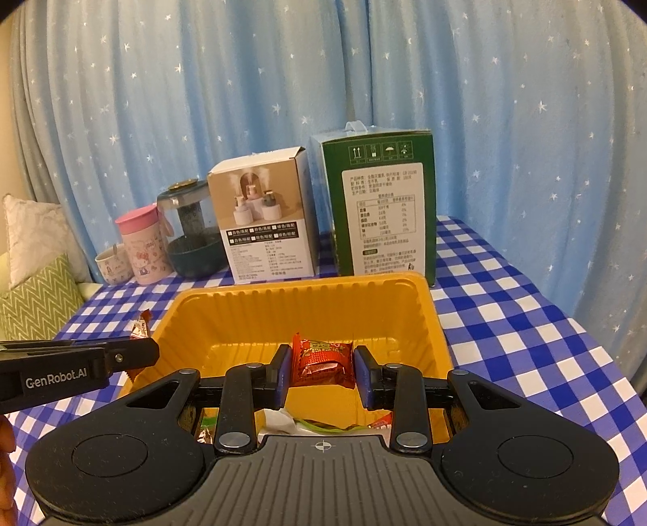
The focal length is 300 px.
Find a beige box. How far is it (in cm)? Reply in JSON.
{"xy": [261, 194], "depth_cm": 40.5}
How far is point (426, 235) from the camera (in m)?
0.354
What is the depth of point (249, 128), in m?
0.659
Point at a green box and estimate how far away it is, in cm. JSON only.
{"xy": [378, 176], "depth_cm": 31.6}
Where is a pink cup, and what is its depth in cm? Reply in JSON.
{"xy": [138, 227], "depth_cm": 48.2}
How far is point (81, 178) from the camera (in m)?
0.841
